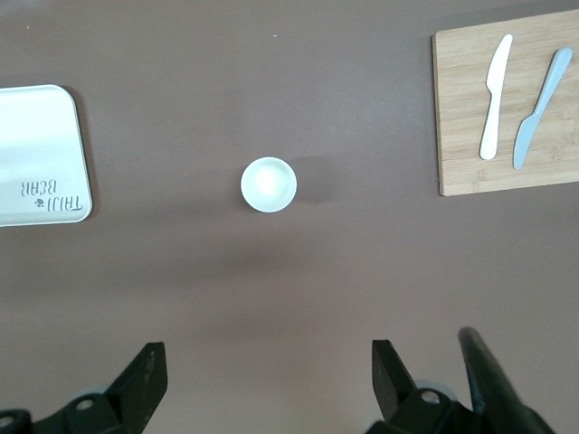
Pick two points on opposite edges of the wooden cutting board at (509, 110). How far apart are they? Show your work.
Actual size: about 23.8 cm
Endpoints: (505, 21), (513, 188)
Apparent size = sqrt((513 - 505)^2 + (188 - 21)^2) = 167 px
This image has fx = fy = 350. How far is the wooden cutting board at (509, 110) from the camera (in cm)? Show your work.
Depth = focal length * actual size / apparent size = 350 * 23.8 / 167 = 49.9 cm
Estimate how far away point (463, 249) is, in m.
0.56
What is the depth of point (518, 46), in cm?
49.1
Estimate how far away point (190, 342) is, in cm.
62.4
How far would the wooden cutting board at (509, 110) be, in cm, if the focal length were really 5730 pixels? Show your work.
Depth = focal length * actual size / apparent size = 5730 * 23.8 / 167 = 816.6 cm
